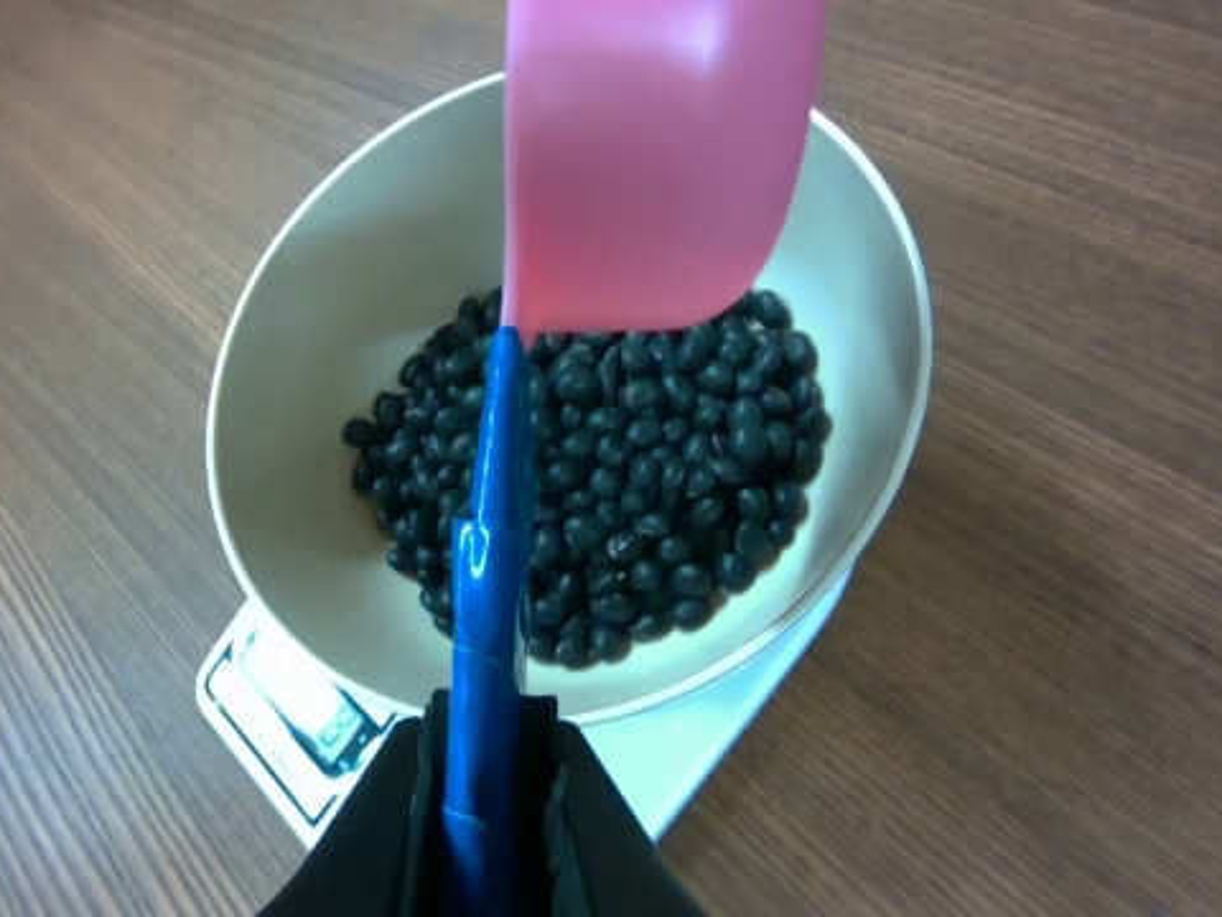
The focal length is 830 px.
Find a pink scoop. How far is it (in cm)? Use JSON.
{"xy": [660, 87], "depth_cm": 10.1}
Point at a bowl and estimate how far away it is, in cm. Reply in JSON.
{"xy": [388, 243], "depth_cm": 24.5}
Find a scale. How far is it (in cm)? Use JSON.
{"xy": [299, 727], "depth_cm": 26.8}
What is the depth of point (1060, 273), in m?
0.248
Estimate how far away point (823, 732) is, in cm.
22.8
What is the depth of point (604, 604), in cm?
21.1
